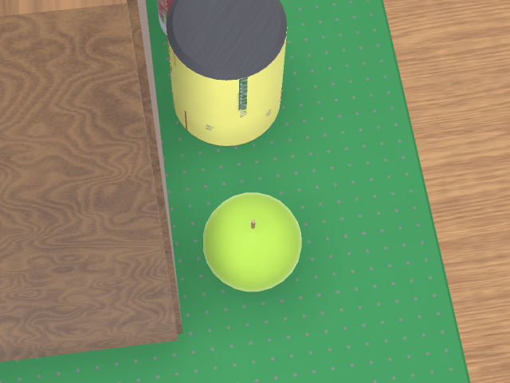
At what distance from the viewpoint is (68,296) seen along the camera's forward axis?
0.687 meters

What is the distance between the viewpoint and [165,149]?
853 mm

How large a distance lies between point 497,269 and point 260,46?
112.0cm

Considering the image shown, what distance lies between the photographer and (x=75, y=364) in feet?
2.619

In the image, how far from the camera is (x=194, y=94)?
787 mm

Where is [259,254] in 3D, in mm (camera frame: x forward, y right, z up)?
(770, 3, -39)

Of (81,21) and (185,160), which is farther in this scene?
(185,160)

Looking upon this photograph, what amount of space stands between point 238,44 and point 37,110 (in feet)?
1.006

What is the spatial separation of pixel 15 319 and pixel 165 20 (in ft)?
0.827

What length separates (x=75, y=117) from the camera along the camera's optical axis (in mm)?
476

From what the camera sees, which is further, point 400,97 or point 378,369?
point 400,97

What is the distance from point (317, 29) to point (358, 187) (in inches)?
4.78

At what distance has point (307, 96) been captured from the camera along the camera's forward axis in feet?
2.850

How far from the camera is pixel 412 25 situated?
1945mm

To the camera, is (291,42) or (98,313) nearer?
(98,313)

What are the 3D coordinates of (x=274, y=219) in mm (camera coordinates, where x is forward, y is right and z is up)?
(777, 12, -17)

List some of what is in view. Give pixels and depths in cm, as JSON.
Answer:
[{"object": "can", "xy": [226, 67], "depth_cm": 75.3}]

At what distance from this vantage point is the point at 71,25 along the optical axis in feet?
1.348
